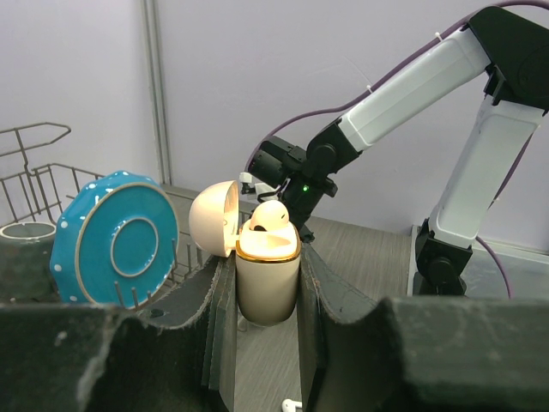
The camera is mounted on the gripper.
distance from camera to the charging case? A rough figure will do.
0.11 m
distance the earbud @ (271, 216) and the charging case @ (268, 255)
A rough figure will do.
0.02 m
